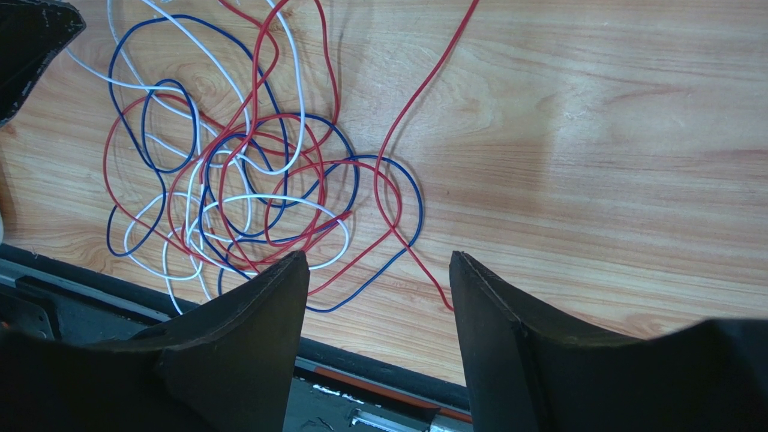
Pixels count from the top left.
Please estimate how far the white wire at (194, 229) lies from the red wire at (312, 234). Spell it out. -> Ten centimetres.
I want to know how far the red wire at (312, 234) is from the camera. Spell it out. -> Twenty-four centimetres.
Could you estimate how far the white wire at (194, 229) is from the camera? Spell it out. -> Twenty-seven centimetres.
